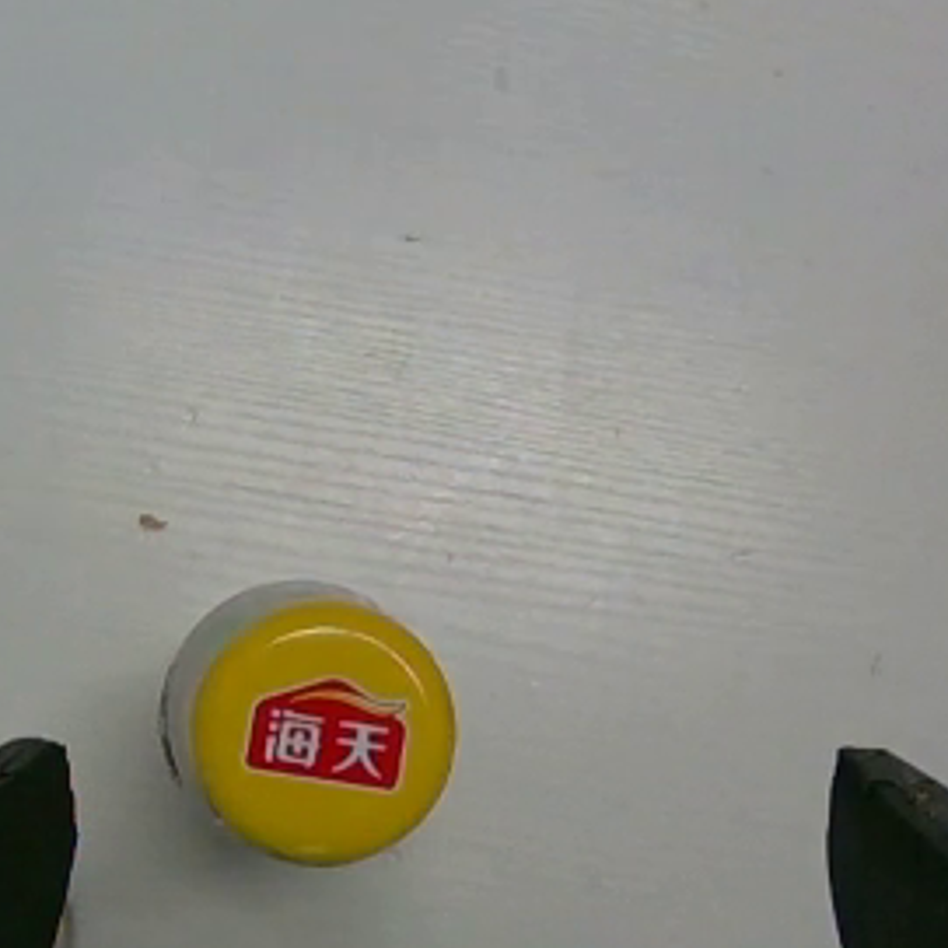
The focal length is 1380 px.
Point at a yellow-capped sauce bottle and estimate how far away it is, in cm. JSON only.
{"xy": [302, 704], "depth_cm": 16.7}
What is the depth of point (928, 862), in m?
0.114
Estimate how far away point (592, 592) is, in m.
0.366
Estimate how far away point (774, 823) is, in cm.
37.1
